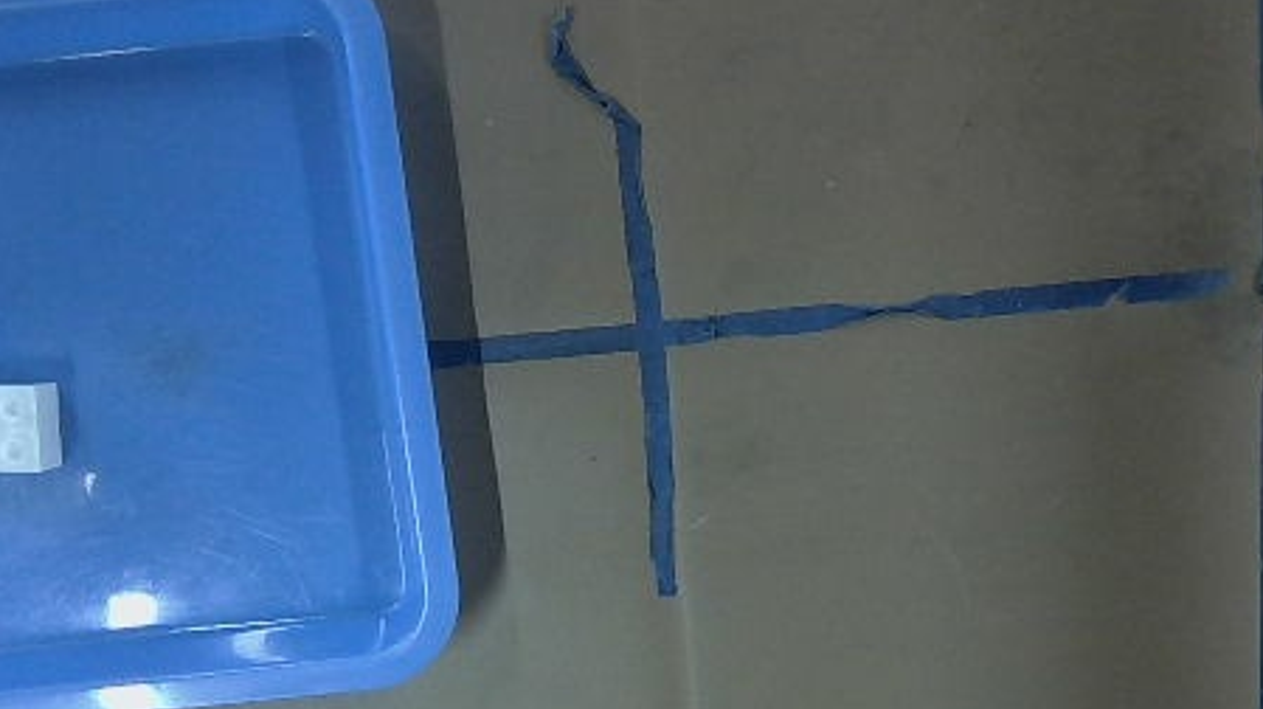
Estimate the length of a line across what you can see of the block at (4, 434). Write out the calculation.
Actual span ≈ 3.1 cm
Edge pixels: (4, 386), (4, 471)
Apparent span = 471 - 386 = 85 px
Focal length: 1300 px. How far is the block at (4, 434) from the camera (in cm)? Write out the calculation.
Distance from the camera = focal length * actual span / apparent span = 1300 * 3.1 / 85 = 47.4 cm
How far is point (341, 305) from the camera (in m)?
0.49
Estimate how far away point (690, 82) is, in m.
0.48
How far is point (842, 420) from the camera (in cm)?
50.3
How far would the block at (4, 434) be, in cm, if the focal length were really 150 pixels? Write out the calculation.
Distance from the camera = focal length * actual span / apparent span = 150 * 3.1 / 85 = 5.5 cm
